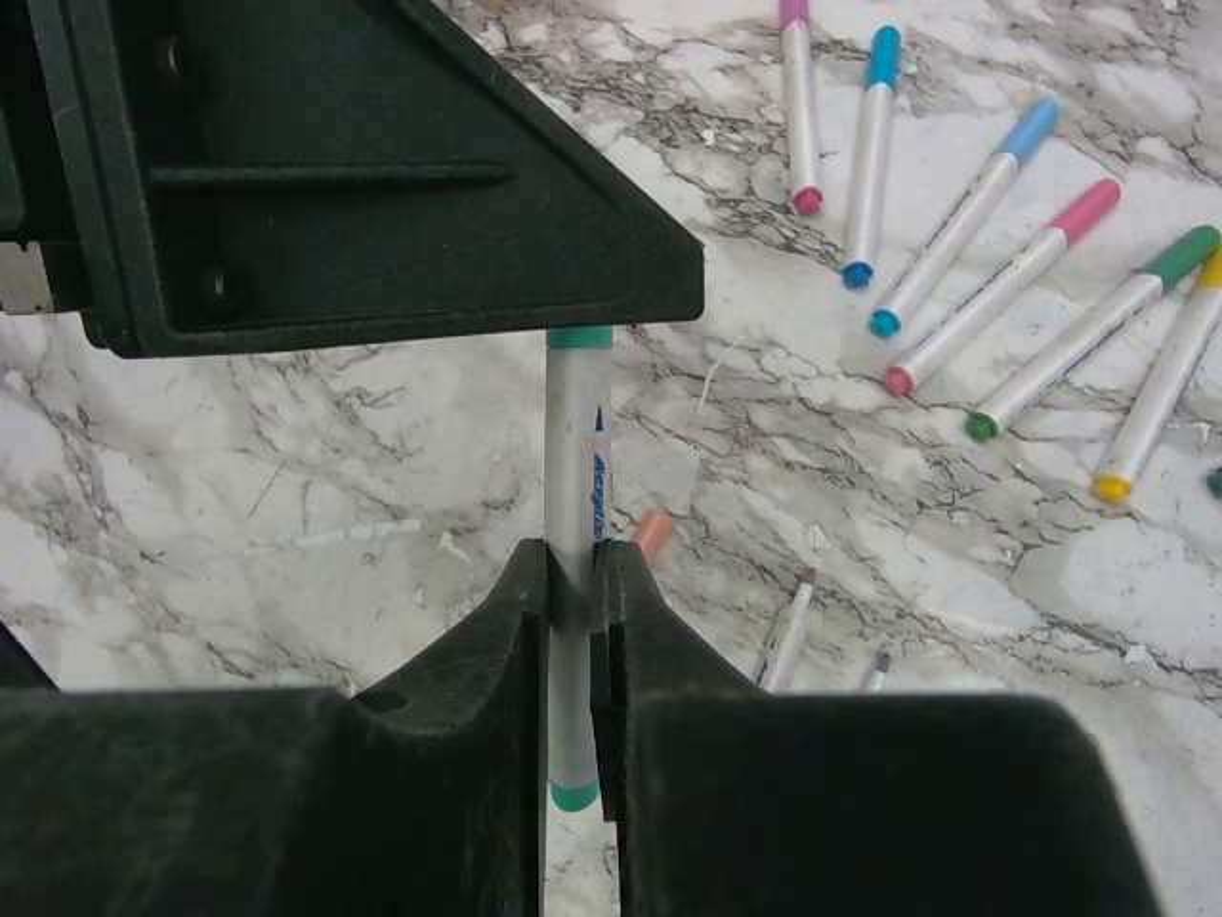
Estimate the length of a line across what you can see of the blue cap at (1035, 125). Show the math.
Physical size ≈ 2.8 cm
Edge pixels: (1012, 154), (1055, 103)
Size in the image = sqrt((1055 - 1012)^2 + (154 - 103)^2) = 67 px
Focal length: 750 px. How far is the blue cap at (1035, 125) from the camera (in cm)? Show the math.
Depth = focal length * physical size / size in the image = 750 * 2.8 / 67 = 31.3 cm
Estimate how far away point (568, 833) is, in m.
0.10
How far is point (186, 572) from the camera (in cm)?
35.8
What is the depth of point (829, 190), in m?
0.34
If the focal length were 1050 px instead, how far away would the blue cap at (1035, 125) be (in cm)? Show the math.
Depth = focal length * physical size / size in the image = 1050 * 2.8 / 67 = 43.9 cm
